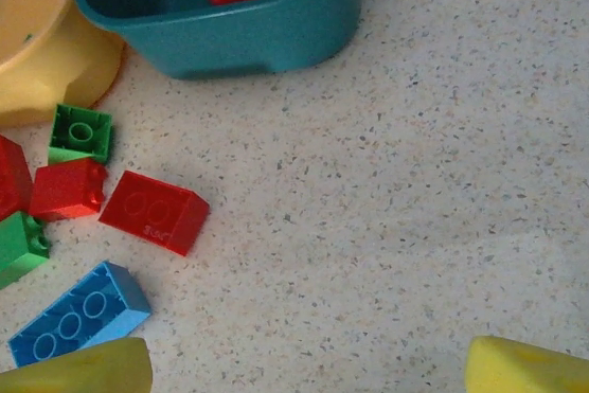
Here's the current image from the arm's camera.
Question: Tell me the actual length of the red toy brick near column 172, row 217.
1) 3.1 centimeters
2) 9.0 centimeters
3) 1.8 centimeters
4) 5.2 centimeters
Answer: 4

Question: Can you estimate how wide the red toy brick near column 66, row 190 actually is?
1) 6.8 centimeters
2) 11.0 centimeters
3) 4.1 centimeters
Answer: 3

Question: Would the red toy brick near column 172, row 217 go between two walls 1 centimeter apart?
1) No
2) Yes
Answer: 1

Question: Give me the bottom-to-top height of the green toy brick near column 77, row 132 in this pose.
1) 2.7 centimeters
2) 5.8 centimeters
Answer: 1

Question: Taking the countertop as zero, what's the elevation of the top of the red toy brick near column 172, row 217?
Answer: 2.4 centimeters

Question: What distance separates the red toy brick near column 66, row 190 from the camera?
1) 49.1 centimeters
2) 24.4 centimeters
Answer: 2

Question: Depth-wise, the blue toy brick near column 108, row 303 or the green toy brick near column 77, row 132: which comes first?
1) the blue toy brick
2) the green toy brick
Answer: 1

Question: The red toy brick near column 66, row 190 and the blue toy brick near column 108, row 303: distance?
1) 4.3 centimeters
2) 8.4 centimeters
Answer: 2

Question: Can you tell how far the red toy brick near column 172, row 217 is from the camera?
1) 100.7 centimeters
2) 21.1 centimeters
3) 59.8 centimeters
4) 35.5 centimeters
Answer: 2

